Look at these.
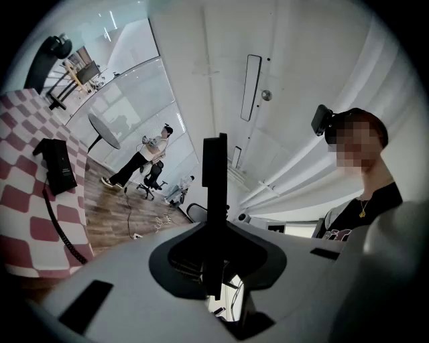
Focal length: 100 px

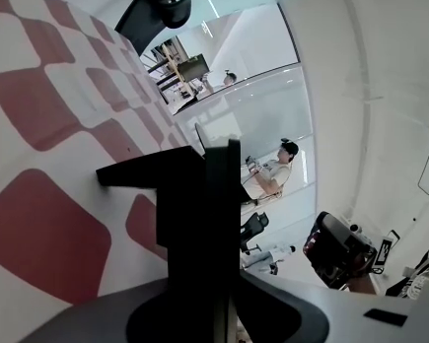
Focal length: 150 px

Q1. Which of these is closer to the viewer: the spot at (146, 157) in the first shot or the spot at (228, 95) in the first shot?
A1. the spot at (146, 157) in the first shot

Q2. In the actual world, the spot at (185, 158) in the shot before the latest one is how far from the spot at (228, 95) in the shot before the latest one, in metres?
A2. 2.70 m

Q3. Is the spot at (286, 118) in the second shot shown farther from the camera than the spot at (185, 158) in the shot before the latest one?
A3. no

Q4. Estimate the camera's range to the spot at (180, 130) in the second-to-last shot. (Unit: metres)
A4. 2.93 m

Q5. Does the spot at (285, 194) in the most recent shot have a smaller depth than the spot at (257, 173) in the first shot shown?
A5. yes

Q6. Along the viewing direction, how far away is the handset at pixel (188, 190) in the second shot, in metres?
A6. 0.09 m

